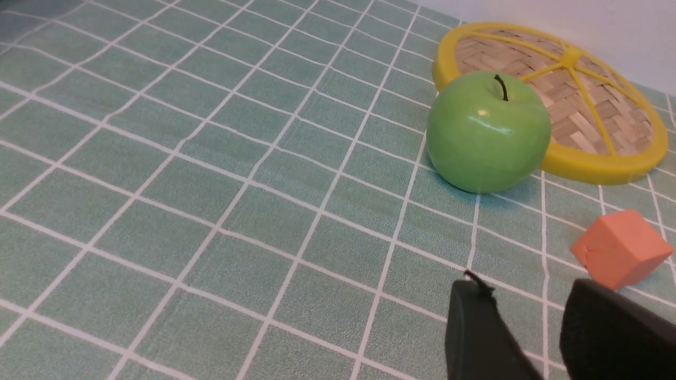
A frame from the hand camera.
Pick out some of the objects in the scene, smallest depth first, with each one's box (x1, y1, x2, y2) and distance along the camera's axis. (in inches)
- orange block: [571, 210, 673, 290], 11.3 in
- green apple: [427, 71, 551, 193], 11.4 in

